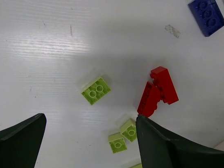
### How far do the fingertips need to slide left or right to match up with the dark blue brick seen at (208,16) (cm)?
19.0 right

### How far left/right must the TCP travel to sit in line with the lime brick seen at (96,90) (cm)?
0.8 right

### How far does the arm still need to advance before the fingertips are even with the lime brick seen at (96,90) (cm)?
11.4

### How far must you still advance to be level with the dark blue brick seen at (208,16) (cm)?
18.9

